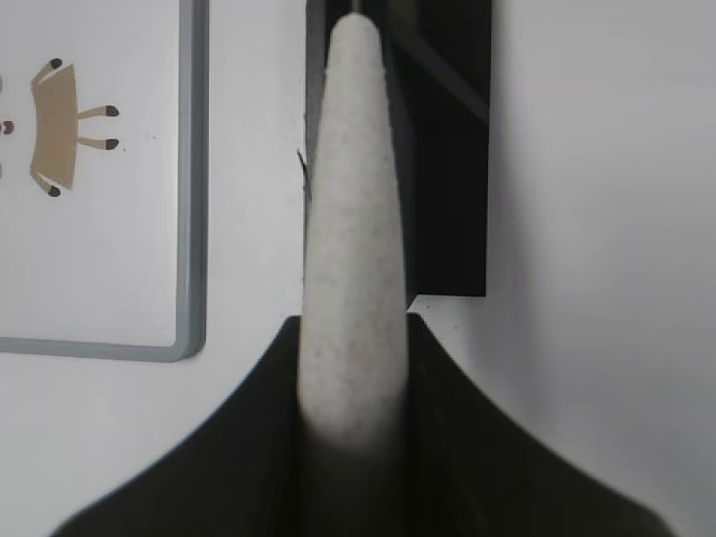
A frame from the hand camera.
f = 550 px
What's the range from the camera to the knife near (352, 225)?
0.087 m
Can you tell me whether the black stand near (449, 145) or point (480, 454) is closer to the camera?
point (480, 454)
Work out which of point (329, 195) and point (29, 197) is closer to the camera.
point (329, 195)
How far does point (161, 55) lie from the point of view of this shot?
0.259 m
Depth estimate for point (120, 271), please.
0.267 m
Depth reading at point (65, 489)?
0.283 m
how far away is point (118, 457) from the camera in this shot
0.277 m
